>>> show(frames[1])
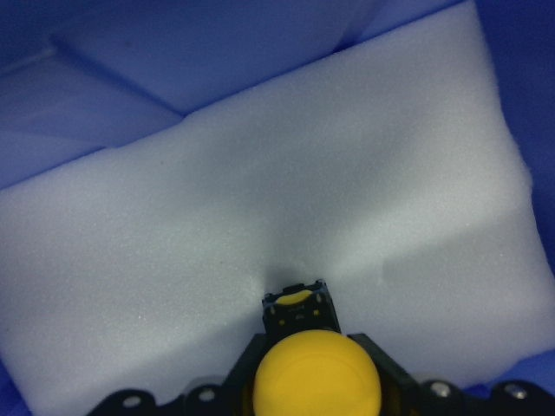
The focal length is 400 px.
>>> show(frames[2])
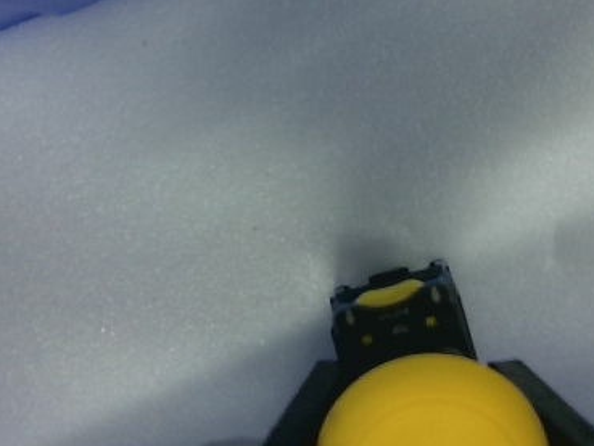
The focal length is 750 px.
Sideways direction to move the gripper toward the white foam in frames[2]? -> right
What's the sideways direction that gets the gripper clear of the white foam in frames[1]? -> left
